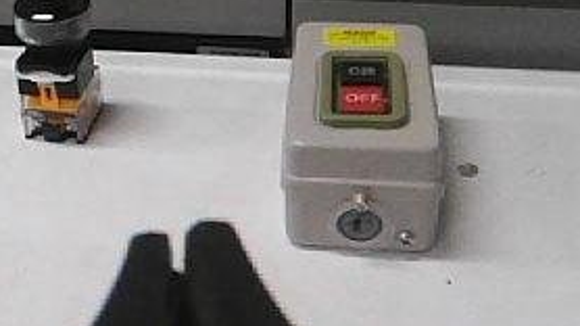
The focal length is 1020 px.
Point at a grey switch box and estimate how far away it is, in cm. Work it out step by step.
Position in the image: (361, 155)
Opposite edges: (284, 137), (439, 137)
Size in pixels = 439 - 284 = 155 px
Real size ~ 5.6 cm
Depth = focal length * real size / size in pixels = 1020 * 5.6 / 155 = 36.9 cm
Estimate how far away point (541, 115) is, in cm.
47.6
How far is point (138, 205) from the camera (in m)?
0.427
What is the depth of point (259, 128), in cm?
47.6
